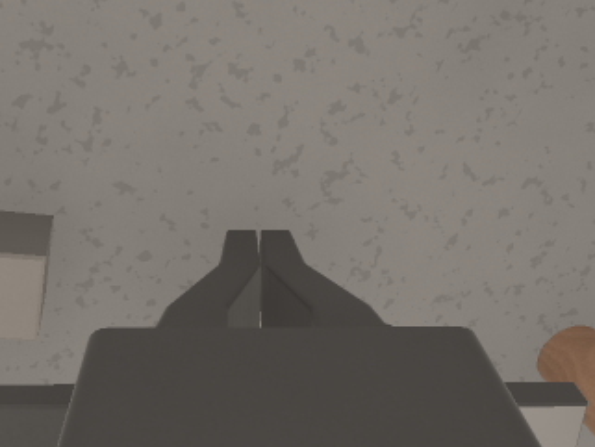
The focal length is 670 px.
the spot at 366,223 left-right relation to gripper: right
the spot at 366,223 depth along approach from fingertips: 0.017 m
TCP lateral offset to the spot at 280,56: right by 0.005 m
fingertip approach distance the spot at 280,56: 0.014 m
